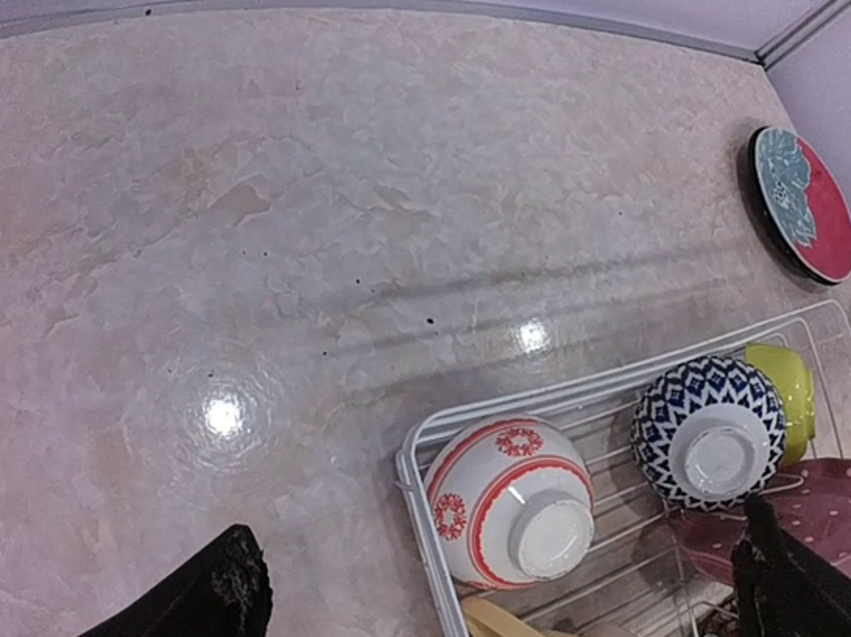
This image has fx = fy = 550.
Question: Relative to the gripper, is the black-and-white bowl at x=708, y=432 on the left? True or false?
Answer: false

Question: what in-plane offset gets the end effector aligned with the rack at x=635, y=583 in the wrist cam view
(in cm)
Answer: Go 11.3 centimetres right and 28.7 centimetres down.

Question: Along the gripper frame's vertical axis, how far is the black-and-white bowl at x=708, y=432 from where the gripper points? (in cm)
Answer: It's 13.7 centimetres down in the gripper's frame.

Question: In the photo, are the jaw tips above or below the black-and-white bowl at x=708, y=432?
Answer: The jaw tips appear below the black-and-white bowl at x=708, y=432 in the photo.

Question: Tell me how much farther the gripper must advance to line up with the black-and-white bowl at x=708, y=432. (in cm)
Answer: About 18.4 centimetres along the axis.

